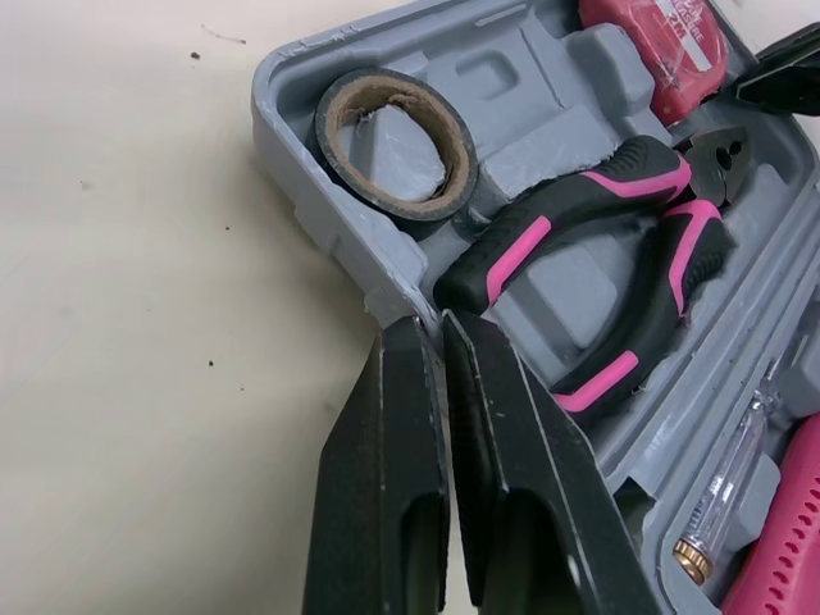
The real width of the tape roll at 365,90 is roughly 4.0 centimetres.
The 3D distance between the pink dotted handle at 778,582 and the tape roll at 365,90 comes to 15.3 centimetres.
